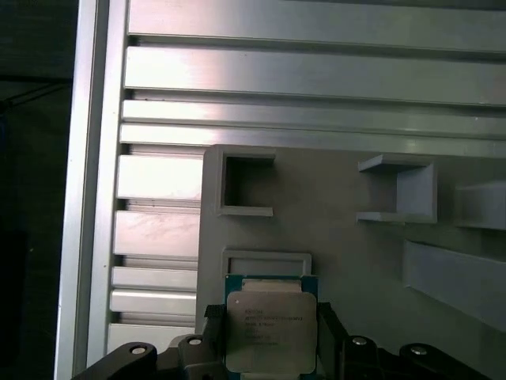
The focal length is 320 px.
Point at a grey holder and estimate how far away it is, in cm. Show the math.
Pixel: (413, 173)
Edges: (396, 222), (398, 154)
Apparent size = sqrt((398 - 396)^2 + (222 - 154)^2) = 68 px
Physical size: about 3.8 cm
Depth = focal length * physical size / apparent size = 320 * 3.8 / 68 = 17.9 cm
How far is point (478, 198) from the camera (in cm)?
19.8
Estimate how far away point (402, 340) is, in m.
0.213
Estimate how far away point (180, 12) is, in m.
0.229
